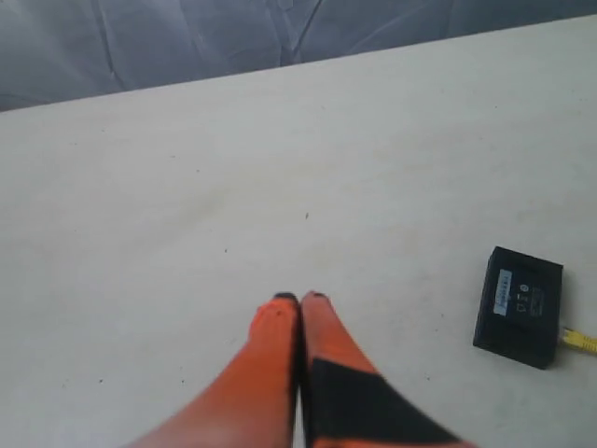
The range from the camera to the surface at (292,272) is 0.420 meters.
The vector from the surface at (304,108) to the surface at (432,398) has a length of 0.345 meters.
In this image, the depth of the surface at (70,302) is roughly 0.411 meters.
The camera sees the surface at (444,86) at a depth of 0.567 meters.
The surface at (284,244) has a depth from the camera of 0.438 meters.
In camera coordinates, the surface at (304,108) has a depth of 0.554 meters.
